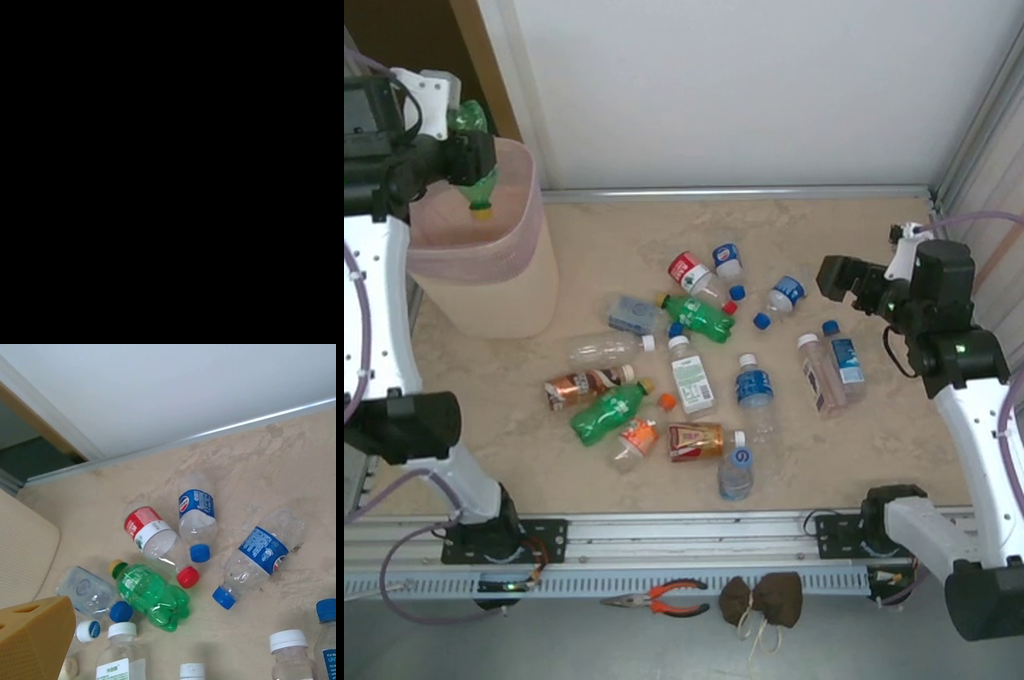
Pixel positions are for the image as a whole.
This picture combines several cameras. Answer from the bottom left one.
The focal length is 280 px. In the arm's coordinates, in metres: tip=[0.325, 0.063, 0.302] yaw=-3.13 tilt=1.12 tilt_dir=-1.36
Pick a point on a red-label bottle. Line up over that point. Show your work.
Red-label bottle: at (156, 536)
Where the gripper would land: (303, 671)
Gap right in the image: about -0.188 m
Gap up in the image: about 0.187 m
Image right, in the arm's axes = (cos(yaw), sin(yaw)) = (cos(-3.13), sin(-3.13)) = (-1.000, -0.012)
Image up, in the arm's axes = (-sin(yaw), cos(yaw)) = (0.012, -1.000)
Move = gap right * image right + gap up * image up = -0.188 * (-1.000, -0.012) + 0.187 * (0.012, -1.000) = (0.190, -0.185) m
New position = tip + move = (0.325, 0.063) + (0.190, -0.185) = (0.515, -0.122) m
Distance to move = sqrt(0.190^2 + (-0.185)^2) = 0.265 m
Lined up already (within 0.02 m)? 0.265 >= 0.02, so no
